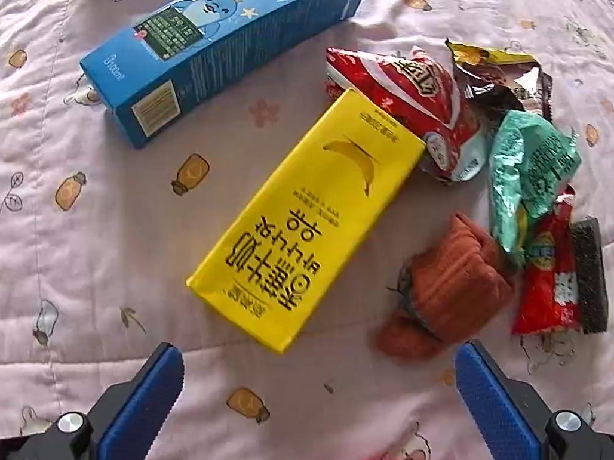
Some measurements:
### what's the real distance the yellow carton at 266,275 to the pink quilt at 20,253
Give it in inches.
approx. 6.1in

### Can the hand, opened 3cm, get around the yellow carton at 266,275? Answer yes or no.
no

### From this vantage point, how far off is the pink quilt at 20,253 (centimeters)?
approx. 16.3cm

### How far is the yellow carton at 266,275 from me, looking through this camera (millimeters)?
approx. 149mm

